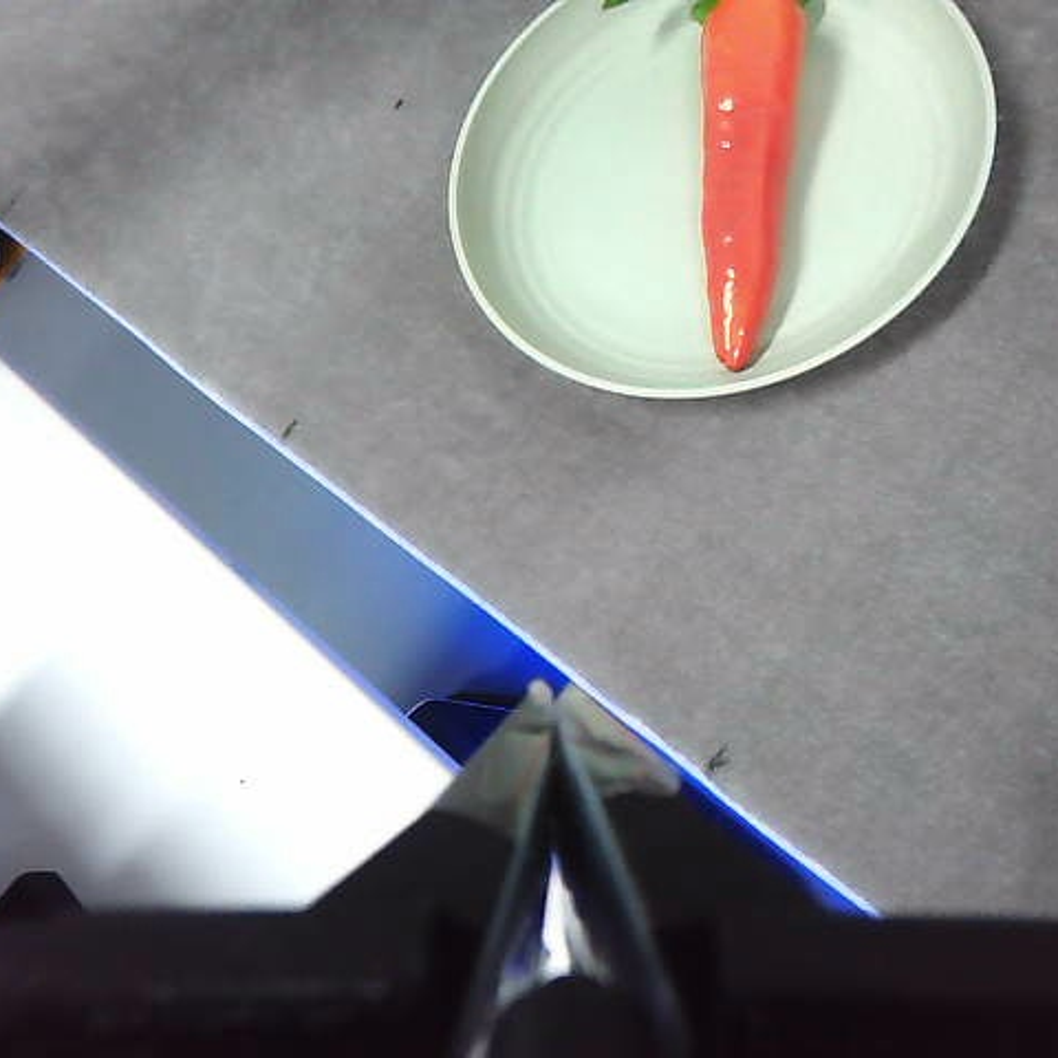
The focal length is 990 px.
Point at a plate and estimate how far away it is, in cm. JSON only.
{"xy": [576, 164], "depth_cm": 40.7}
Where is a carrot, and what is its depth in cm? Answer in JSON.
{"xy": [752, 38], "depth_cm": 35.5}
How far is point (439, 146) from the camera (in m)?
0.435
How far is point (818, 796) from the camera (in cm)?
31.2
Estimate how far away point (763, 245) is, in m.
0.346
